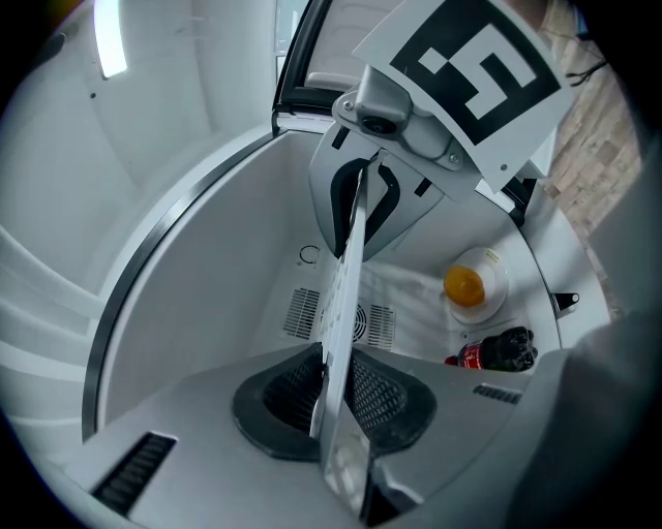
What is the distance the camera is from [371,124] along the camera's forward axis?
0.069 meters

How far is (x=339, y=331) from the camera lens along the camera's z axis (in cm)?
9.5

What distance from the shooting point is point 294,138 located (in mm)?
194

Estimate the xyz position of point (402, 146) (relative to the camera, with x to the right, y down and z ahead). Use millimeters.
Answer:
(42, -71, 75)

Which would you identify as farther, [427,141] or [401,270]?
[401,270]

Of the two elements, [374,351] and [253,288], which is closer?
[374,351]

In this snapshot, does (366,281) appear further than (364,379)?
Yes

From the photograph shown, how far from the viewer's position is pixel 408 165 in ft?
0.280

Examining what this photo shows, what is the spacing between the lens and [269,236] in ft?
0.755

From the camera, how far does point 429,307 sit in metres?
0.297

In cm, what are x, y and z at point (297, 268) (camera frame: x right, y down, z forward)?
(-7.2, 0.5, 31.5)

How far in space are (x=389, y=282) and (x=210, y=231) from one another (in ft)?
1.042

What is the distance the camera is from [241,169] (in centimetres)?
12.7

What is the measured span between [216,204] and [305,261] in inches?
8.47

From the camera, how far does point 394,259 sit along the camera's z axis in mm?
329

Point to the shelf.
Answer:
(339, 310)

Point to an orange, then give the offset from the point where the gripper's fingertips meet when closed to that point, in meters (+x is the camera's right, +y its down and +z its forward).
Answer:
(467, 287), offset (0.252, -0.011, 0.137)

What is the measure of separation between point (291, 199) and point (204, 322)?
23.5cm

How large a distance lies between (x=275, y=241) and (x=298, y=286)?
9.7 cm
